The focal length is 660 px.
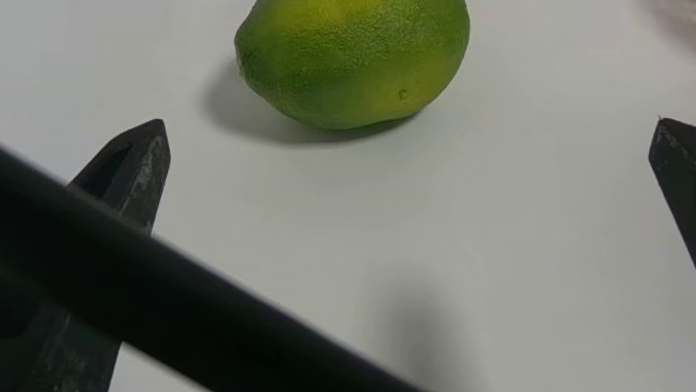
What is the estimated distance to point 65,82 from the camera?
276 mm

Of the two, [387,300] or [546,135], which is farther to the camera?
[546,135]

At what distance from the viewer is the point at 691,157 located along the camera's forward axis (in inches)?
4.24

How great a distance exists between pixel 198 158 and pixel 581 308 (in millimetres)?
141

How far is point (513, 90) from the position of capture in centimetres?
26.4

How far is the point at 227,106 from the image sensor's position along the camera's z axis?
263 mm

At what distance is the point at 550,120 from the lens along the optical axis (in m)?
0.251

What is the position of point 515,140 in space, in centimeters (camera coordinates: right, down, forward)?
(6.2, -2.1, 24.5)

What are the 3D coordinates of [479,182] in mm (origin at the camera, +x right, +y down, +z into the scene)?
(46, -5, 231)

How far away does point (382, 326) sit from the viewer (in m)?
0.195

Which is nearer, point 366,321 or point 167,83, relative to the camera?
point 366,321

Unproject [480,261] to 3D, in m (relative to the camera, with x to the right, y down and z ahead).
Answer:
(0.042, 0.020, 0.209)

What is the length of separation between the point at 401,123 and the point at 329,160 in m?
0.033

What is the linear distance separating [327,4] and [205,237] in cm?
8.6

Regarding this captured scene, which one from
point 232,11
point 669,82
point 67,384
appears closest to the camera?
point 67,384

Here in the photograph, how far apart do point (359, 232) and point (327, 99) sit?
0.046m

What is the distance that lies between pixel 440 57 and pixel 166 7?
0.506 feet

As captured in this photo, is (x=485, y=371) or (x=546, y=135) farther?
(x=546, y=135)

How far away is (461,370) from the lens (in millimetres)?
185

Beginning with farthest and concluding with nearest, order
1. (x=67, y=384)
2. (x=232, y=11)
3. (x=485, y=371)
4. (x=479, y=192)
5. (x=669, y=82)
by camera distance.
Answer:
(x=232, y=11) > (x=669, y=82) > (x=479, y=192) > (x=485, y=371) > (x=67, y=384)

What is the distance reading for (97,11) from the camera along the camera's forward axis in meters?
0.312

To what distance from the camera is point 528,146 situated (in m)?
0.242

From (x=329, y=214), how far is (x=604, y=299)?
0.090 metres
